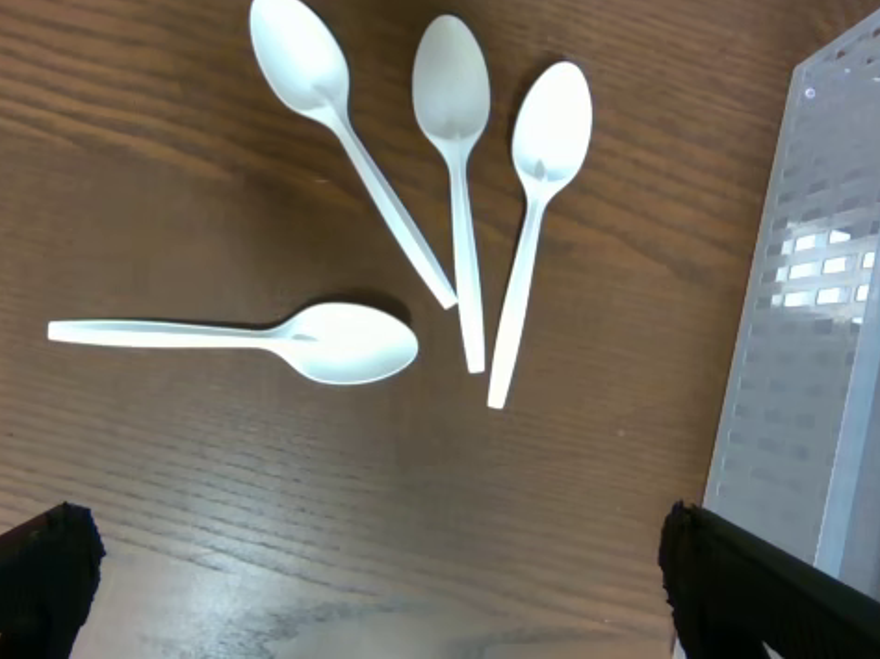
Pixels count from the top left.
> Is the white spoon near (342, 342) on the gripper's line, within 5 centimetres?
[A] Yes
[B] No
[B] No
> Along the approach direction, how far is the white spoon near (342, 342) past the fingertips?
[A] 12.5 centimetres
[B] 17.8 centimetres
[B] 17.8 centimetres
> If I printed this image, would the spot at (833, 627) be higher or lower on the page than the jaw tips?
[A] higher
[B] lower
[B] lower
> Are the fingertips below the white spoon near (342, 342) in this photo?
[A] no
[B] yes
[B] yes
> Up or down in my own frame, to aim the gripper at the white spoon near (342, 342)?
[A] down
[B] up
[A] down
